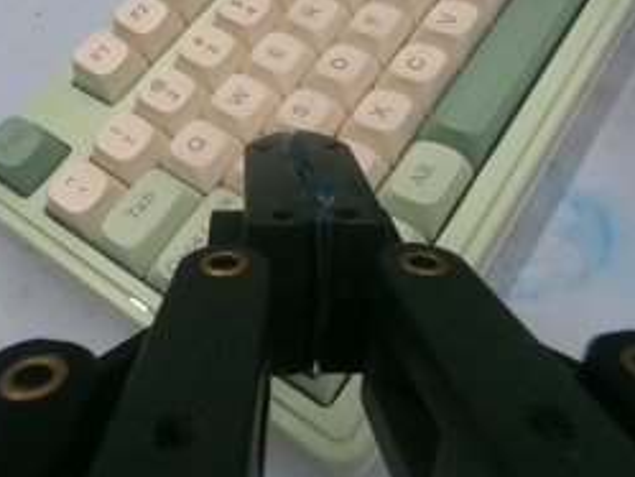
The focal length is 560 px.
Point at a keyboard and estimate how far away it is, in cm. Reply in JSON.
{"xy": [406, 31], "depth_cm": 16.3}
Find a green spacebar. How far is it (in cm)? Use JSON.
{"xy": [478, 105], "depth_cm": 14.3}
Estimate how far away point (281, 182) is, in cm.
9.0
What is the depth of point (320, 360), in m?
0.084
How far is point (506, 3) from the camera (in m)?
0.163
